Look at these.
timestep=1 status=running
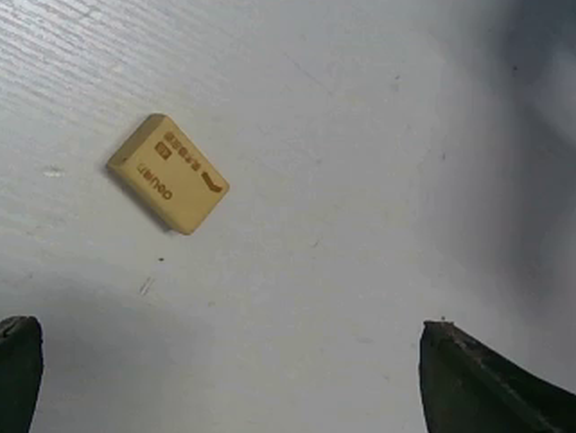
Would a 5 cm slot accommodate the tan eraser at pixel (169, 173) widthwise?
Yes
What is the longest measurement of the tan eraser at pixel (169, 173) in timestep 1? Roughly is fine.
3 cm
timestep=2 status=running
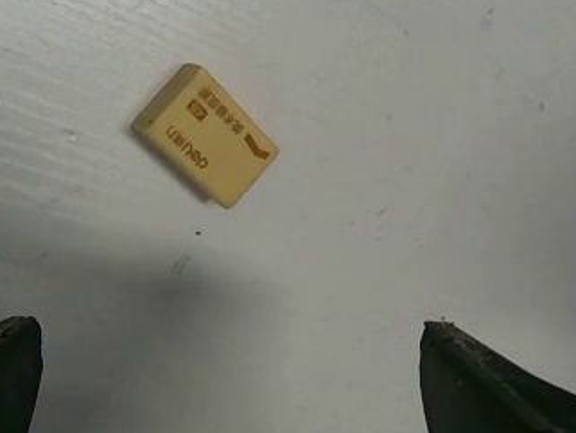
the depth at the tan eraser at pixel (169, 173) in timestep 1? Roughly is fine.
21 cm
